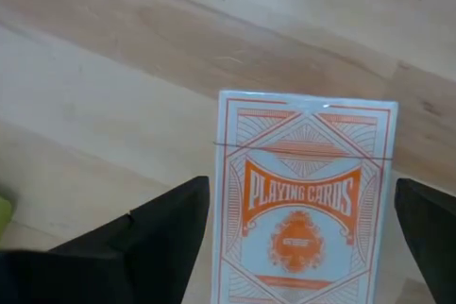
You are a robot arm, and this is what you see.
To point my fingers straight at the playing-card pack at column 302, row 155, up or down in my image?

up

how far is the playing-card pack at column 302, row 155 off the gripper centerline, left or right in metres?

left: 0.001

